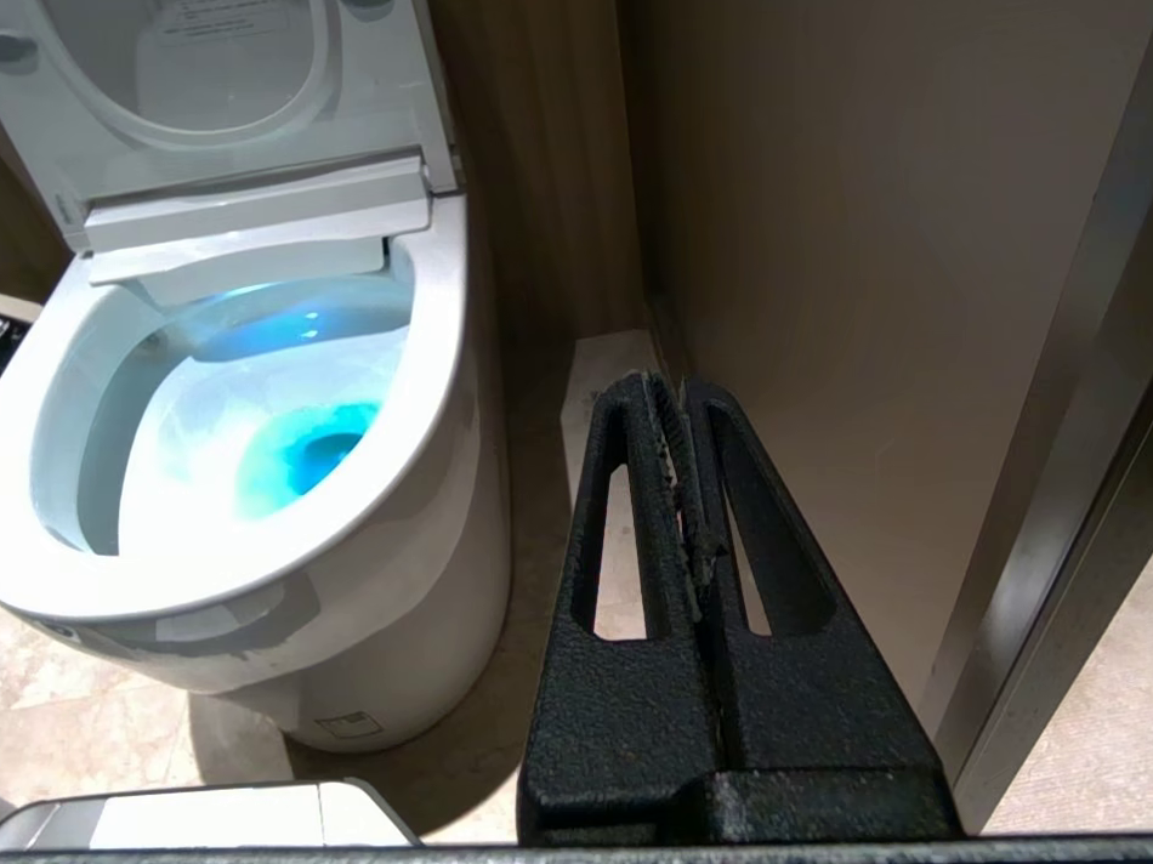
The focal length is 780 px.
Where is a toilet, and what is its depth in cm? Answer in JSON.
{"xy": [211, 85], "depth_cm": 73.7}
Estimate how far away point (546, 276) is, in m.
1.173
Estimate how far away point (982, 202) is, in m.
0.225
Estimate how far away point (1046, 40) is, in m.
0.181
